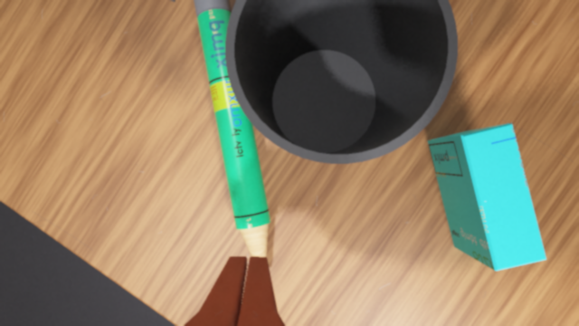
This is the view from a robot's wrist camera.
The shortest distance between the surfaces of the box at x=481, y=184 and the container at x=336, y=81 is 2.7 cm.
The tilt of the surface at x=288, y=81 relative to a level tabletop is 0°.
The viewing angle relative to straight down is 3°.
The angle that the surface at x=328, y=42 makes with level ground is 88°.
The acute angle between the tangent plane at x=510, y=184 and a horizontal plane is 0°.
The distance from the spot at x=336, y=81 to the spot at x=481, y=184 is 7.9 cm.
